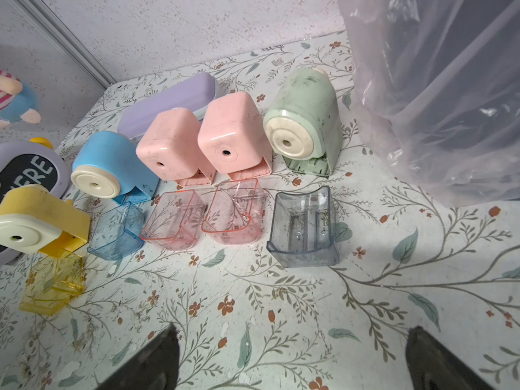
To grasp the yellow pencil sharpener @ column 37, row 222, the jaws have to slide left.
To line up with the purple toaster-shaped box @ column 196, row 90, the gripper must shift left.
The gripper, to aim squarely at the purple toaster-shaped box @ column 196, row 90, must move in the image up.
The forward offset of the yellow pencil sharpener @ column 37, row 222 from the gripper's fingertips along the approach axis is 184 mm.
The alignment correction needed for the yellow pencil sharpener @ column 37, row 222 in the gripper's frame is 310 mm left and 54 mm down.
